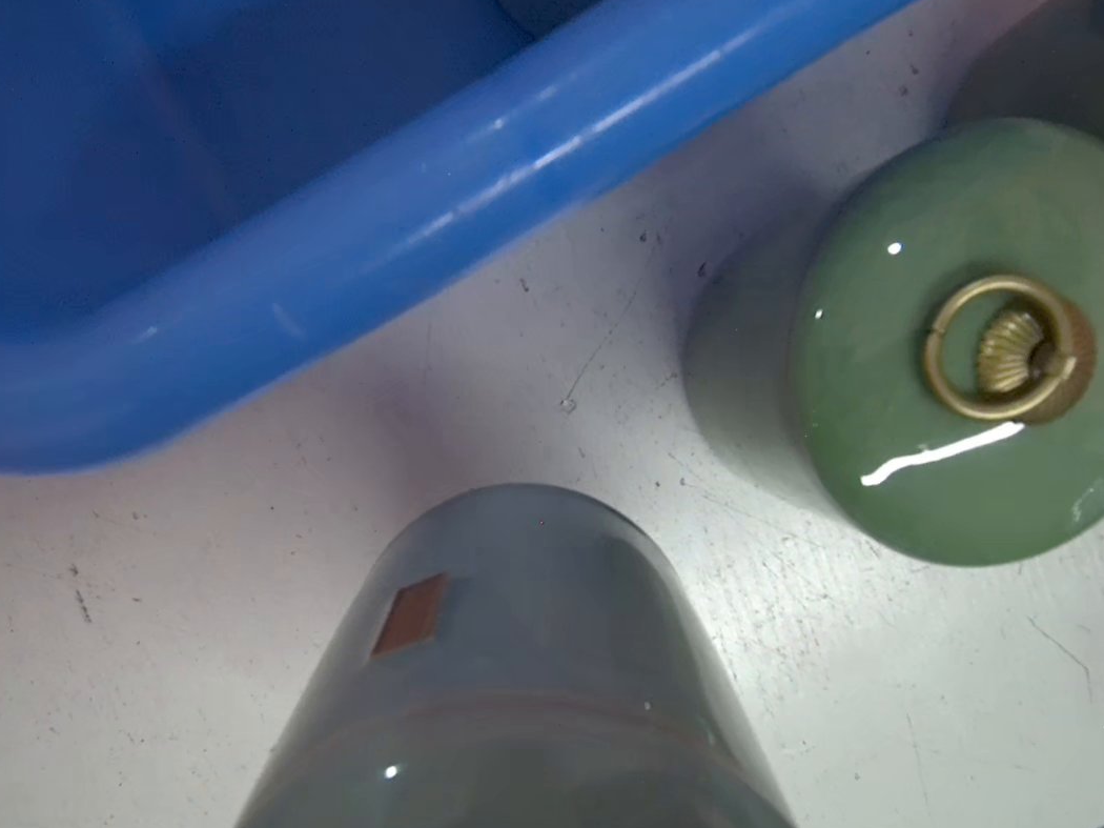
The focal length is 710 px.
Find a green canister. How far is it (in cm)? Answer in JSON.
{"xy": [941, 349], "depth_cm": 12.7}
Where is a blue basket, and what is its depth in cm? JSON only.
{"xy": [127, 86], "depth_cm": 19.3}
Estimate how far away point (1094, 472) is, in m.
0.135
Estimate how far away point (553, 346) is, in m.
0.215
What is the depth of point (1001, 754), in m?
0.239
